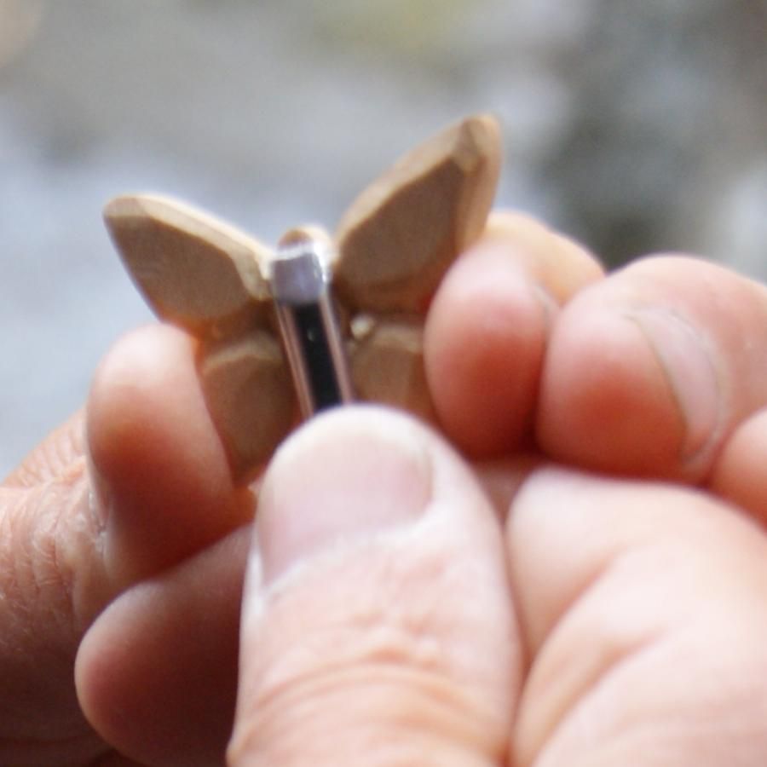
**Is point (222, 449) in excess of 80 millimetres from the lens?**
yes

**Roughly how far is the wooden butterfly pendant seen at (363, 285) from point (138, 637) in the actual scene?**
46 millimetres

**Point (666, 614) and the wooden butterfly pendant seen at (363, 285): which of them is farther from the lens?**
the wooden butterfly pendant seen at (363, 285)

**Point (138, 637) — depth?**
169 millimetres

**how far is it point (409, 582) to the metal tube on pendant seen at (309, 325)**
27 millimetres

